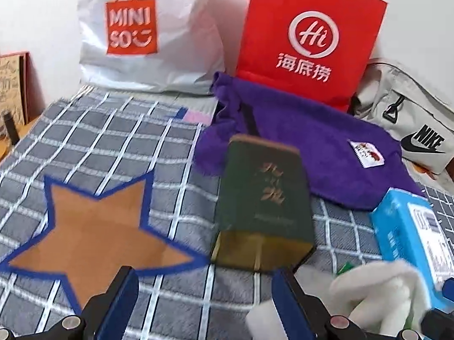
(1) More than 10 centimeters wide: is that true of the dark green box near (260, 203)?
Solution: no
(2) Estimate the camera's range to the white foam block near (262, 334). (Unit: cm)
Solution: 16.3 centimeters
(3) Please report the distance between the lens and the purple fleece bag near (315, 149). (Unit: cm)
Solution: 36.1 centimeters
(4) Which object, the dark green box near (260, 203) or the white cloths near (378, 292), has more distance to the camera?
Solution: the dark green box
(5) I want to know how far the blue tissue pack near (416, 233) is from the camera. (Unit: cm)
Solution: 21.2 centimeters
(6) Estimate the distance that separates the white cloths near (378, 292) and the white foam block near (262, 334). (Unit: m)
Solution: 0.086 meters
